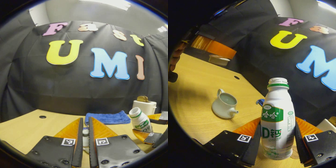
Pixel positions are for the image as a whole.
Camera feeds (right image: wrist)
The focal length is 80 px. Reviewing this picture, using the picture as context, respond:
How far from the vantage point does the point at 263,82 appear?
0.60 meters

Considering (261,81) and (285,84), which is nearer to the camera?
(285,84)

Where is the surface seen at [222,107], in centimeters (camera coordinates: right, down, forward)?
(-9.8, 7.9, 20.6)

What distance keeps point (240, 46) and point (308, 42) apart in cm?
65.6

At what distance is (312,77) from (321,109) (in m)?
0.27

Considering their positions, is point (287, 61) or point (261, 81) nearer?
point (287, 61)

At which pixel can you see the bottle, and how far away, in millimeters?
[277, 119], 81 millimeters

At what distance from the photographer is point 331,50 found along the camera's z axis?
26.4 cm

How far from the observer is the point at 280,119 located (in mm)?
80

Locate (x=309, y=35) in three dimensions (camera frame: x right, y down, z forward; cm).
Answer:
(46.8, -53.4, 38.5)

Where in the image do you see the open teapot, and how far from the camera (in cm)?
[224, 106], 20.5 cm

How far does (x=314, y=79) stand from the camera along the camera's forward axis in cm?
35.1

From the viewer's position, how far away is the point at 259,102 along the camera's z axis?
1.452 ft

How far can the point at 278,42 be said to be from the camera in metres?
0.55

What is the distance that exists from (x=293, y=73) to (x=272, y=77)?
167 millimetres

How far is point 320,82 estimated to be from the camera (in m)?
0.32

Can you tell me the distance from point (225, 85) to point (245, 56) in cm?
37.9

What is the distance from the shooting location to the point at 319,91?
32.3 centimetres
